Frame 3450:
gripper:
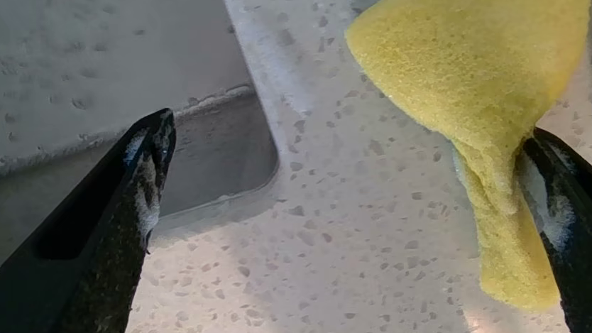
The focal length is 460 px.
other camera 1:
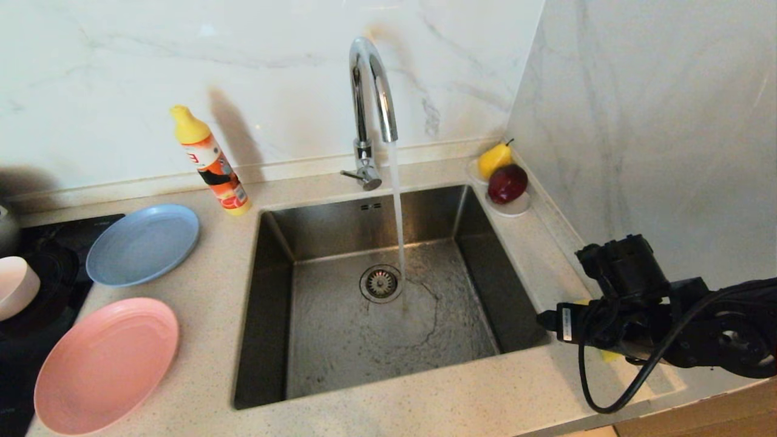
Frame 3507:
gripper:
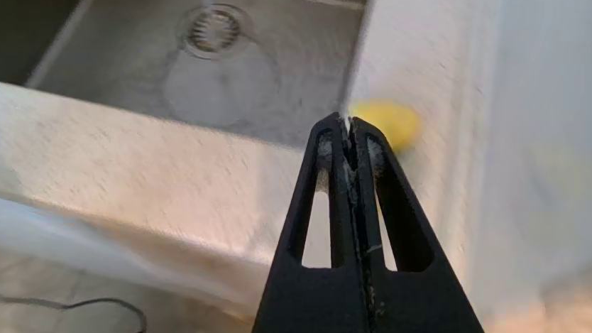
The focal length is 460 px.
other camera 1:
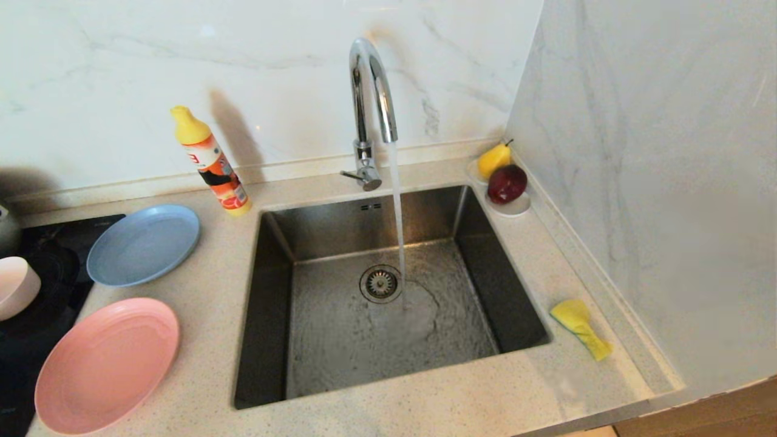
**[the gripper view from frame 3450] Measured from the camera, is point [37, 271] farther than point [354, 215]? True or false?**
False.

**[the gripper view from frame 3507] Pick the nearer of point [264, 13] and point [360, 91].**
Point [360, 91].

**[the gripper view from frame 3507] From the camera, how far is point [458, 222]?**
About 34.6 cm.

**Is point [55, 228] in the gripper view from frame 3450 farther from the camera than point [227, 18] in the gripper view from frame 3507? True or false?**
False.

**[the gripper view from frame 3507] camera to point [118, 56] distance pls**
About 74.1 cm.

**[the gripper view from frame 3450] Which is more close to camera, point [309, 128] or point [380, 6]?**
Point [380, 6].

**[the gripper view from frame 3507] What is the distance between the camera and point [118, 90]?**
About 71.1 cm.

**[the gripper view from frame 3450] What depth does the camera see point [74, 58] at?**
About 34.9 cm.

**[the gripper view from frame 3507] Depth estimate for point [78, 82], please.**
About 71.6 cm.

